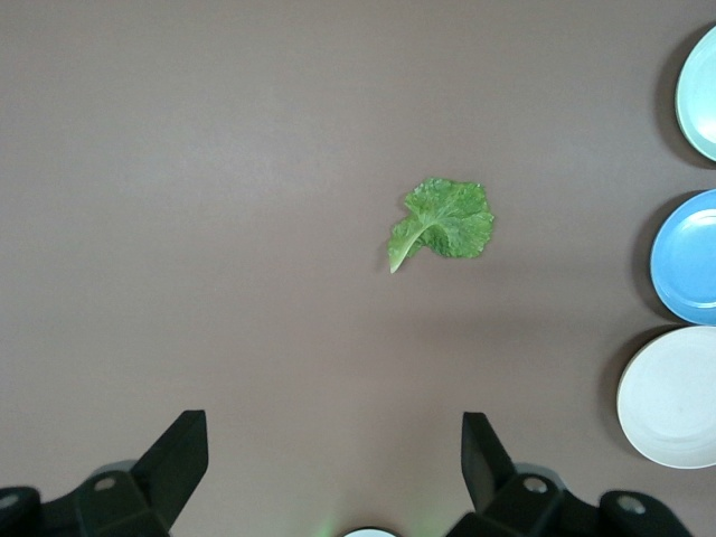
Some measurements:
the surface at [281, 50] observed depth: 60.2 cm.
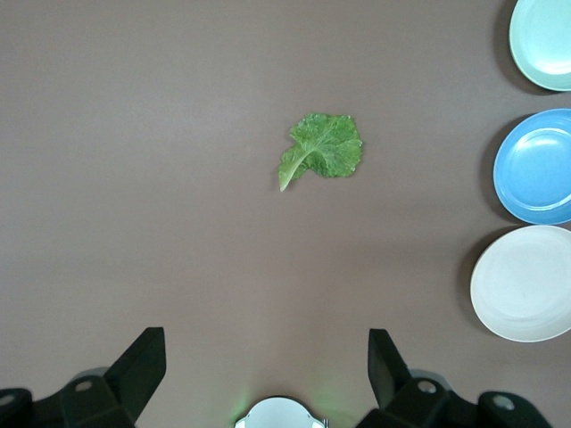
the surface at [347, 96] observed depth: 60.3 cm.
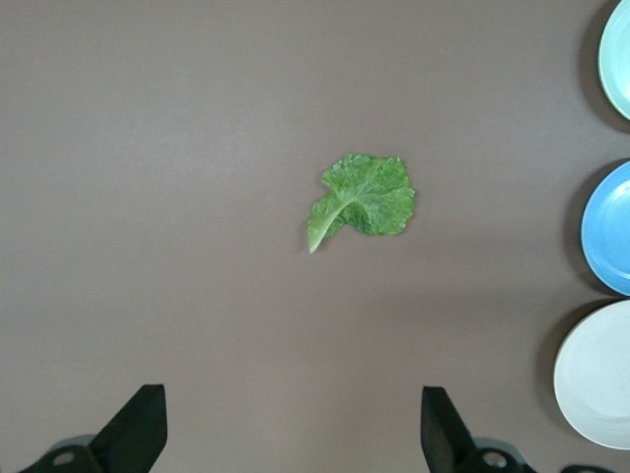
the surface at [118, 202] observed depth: 63.3 cm.
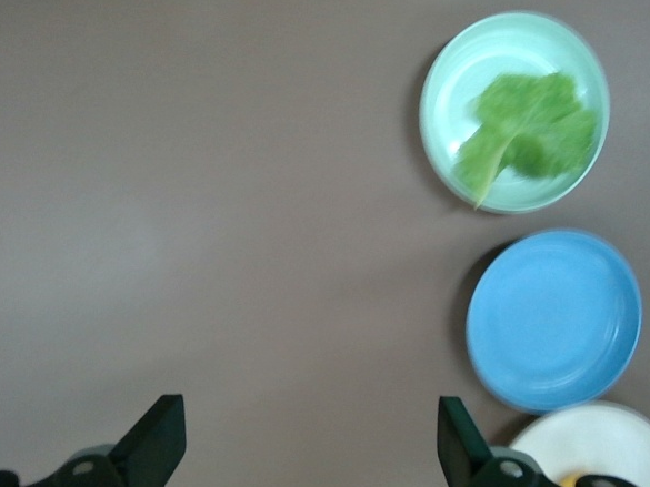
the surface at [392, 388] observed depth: 47.2 cm.
